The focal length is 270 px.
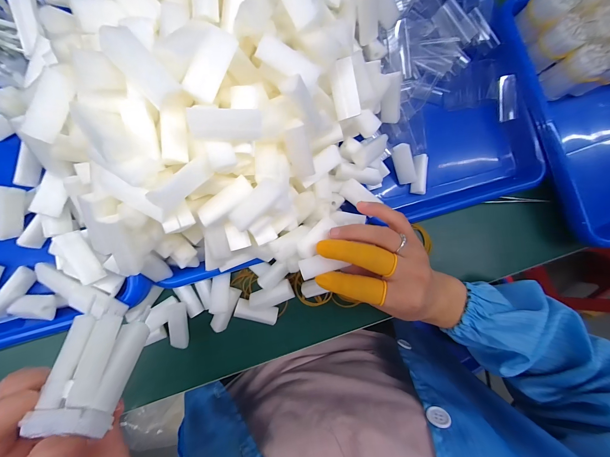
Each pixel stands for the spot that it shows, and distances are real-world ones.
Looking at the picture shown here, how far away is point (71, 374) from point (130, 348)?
0.087 feet

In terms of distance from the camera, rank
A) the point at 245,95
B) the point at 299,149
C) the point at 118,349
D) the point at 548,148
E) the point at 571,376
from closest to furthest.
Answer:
the point at 118,349 < the point at 245,95 < the point at 299,149 < the point at 571,376 < the point at 548,148

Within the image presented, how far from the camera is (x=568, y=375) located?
0.849ft

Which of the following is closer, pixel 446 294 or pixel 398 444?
pixel 398 444

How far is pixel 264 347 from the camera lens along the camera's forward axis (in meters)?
0.302

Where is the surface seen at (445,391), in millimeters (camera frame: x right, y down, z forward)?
(151, 176, 288)

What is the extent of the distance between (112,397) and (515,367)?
0.331m

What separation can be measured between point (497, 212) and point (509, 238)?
5.1cm

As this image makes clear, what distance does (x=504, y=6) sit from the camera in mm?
341

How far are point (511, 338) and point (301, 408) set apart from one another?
8.50 inches

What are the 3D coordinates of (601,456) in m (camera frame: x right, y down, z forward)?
(0.241, 0.186, 0.216)

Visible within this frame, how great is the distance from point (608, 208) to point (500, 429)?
437 millimetres

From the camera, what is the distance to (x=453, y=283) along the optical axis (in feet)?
0.887

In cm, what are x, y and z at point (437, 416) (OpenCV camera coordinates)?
(12.2, 17.3, 24.5)

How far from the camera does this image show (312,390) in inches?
12.15

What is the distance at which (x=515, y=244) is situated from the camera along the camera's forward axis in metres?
0.436

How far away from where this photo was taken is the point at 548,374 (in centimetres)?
26.8

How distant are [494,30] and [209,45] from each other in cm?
37.8

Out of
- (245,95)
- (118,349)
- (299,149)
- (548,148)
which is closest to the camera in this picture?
(118,349)

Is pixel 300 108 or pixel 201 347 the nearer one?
pixel 300 108

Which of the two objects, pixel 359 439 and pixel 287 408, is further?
pixel 287 408

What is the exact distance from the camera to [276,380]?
36.5 cm

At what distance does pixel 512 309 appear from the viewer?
0.888 ft
